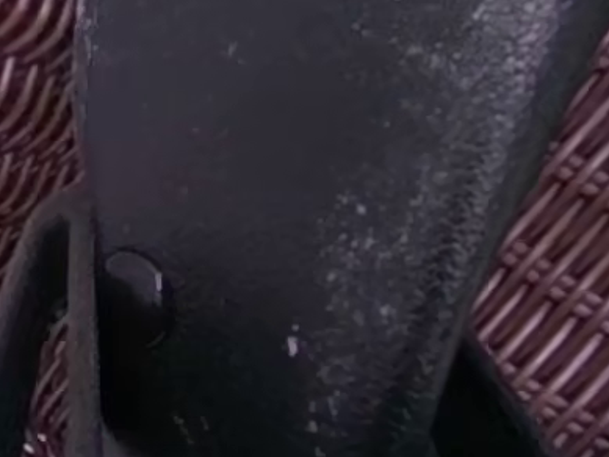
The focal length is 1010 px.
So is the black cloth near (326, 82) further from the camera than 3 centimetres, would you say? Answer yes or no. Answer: yes
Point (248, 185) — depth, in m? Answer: 0.081 metres
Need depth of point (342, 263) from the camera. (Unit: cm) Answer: 7.9 centimetres
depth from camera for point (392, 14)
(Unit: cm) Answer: 7.2 centimetres
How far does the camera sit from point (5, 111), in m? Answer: 0.197 metres
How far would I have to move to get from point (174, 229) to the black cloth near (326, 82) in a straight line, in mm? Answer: 19 millimetres
